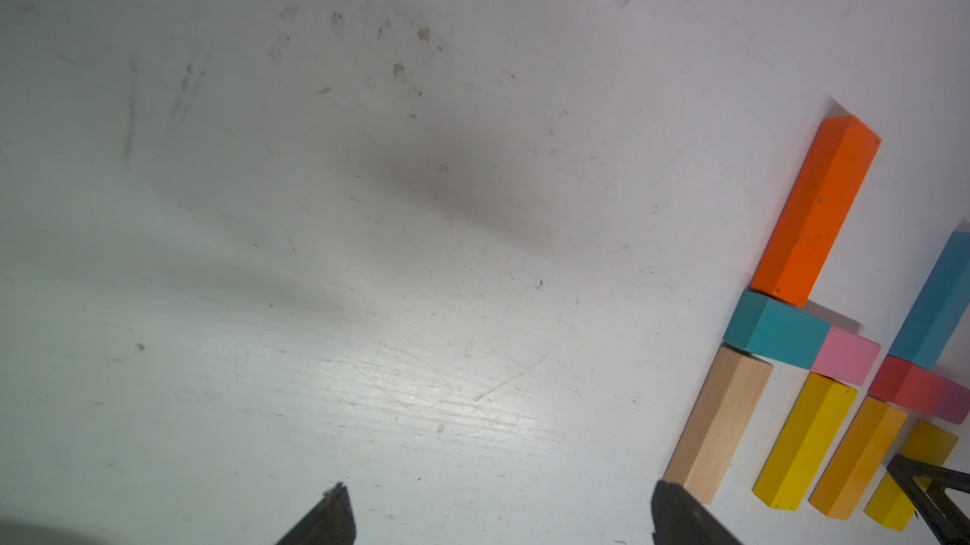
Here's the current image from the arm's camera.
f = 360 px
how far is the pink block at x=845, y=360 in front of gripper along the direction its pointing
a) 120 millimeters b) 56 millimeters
a) 120 millimeters
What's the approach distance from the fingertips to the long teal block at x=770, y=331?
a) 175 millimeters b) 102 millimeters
b) 102 millimeters
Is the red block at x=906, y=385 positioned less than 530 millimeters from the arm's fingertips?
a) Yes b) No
a) Yes
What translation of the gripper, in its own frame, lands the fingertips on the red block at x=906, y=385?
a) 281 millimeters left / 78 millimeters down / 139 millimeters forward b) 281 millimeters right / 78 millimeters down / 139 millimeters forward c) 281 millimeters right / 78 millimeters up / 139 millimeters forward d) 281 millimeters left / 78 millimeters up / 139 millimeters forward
b) 281 millimeters right / 78 millimeters down / 139 millimeters forward
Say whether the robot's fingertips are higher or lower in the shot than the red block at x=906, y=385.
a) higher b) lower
b) lower
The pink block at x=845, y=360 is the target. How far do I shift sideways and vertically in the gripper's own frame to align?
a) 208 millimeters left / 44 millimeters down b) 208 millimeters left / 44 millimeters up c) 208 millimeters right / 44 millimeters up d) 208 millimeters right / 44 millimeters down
d) 208 millimeters right / 44 millimeters down
